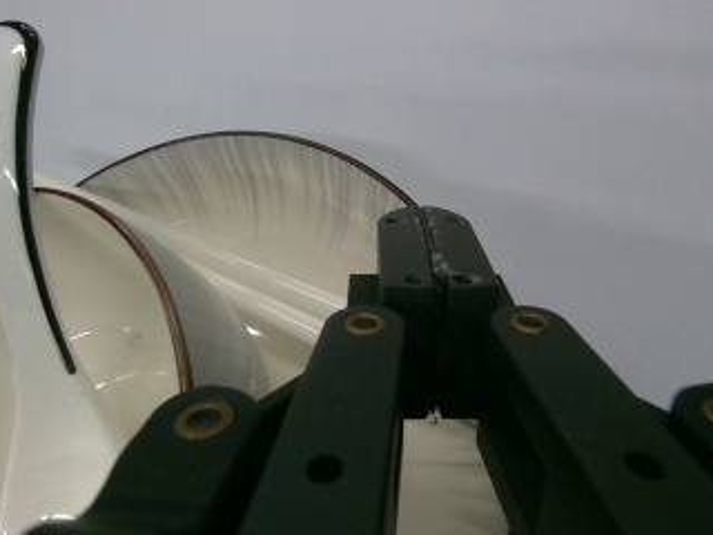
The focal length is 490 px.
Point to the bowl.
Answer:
(88,335)

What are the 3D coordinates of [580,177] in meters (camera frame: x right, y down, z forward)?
(0.068, -0.027, 0.141)

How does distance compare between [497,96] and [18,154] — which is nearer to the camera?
[18,154]

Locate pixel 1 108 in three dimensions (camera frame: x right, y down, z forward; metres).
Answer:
(-0.066, -0.030, 0.094)

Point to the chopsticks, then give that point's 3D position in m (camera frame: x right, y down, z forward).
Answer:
[230, 268], at (-0.041, 0.000, 0.163)

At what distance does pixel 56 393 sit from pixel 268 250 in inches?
2.75

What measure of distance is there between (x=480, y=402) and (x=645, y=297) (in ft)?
0.23

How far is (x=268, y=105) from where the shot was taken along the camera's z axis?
0.20 metres

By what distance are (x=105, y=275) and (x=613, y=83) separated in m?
0.15

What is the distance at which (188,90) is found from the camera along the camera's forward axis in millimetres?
216

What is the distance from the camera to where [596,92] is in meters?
0.15

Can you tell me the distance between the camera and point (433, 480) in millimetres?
115

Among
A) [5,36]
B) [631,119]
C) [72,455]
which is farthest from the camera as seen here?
[631,119]

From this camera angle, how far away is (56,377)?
0.357 ft

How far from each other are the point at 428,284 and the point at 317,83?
136 millimetres

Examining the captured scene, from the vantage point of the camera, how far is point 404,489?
0.12m

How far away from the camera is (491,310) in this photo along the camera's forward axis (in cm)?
8.1

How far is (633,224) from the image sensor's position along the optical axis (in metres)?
0.13

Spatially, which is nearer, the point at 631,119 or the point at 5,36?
the point at 5,36
